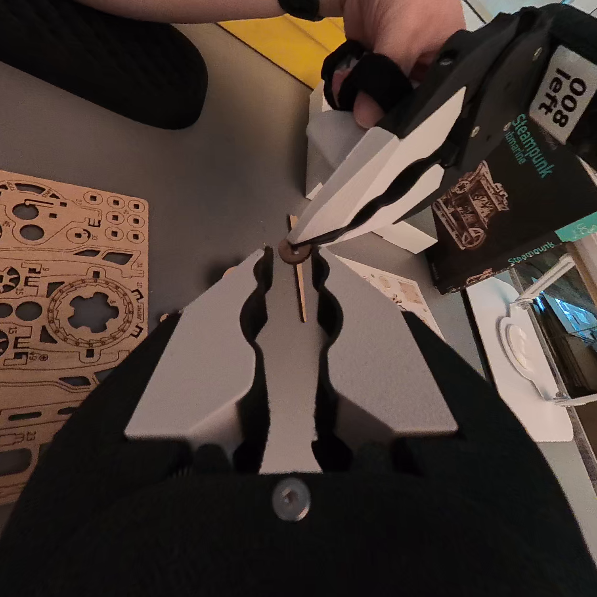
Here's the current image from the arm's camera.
Question: How far from the dark box located at (513, 217) is the laser-cut wooden parts sheet located at (19, 287)?
Answer: 404 millimeters

Question: Identify the one closer to the camera: pixel (167, 76) or the dark box located at (513, 217).
Answer: Pixel (167, 76)

Question: Is pixel (465, 336) farther from the camera than the small dark round wooden disc located at (287, 255), or is it the other way around?
Answer: Pixel (465, 336)

Question: Judge whether pixel (0, 311) lies more than 120 millimeters away from the camera. Yes or no?
Answer: Yes

Question: Out of the laser-cut wooden parts sheet located at (19, 287) and pixel (509, 3), which one is the farther away?
Answer: Pixel (509, 3)

Question: Who is nearer to the camera, pixel (587, 308) or pixel (366, 272)?
Answer: Pixel (366, 272)

Question: Please tell me the depth of pixel (330, 88) as seen from the camera.
Answer: 200 millimeters

